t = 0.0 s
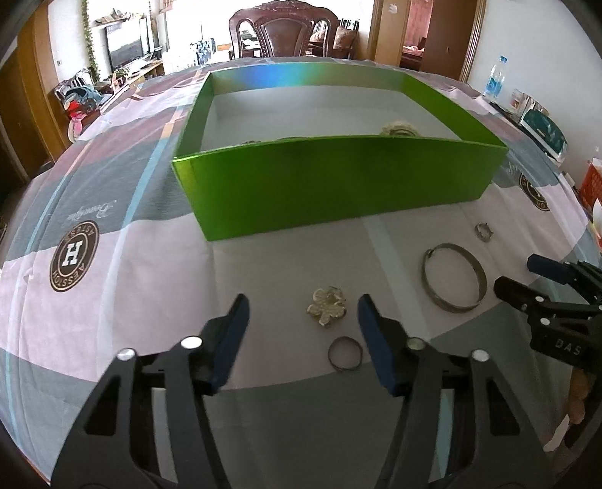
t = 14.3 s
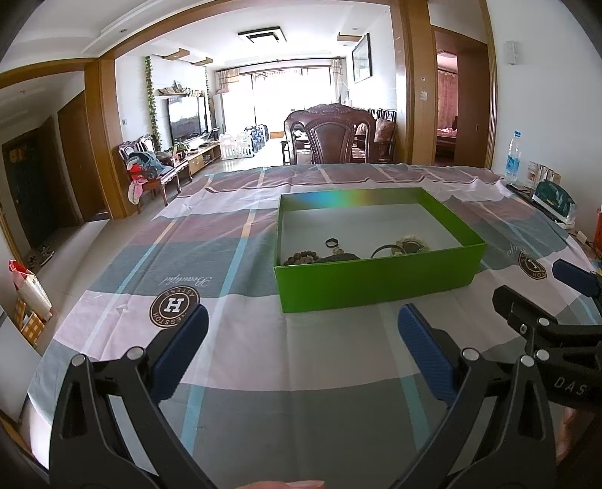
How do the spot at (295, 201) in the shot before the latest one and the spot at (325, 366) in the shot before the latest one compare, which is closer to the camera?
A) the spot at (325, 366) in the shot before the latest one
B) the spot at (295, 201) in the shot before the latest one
A
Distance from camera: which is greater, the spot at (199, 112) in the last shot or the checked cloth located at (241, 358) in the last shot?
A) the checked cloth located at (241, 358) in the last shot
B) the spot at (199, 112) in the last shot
B
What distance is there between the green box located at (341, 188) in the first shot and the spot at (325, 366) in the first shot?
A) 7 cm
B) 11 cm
B
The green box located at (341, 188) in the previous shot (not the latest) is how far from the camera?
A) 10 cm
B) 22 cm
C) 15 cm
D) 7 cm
C
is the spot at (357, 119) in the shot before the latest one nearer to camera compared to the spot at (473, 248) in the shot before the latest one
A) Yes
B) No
B
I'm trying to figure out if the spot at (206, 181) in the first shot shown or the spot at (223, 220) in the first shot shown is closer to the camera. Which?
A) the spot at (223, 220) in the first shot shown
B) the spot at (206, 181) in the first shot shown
B
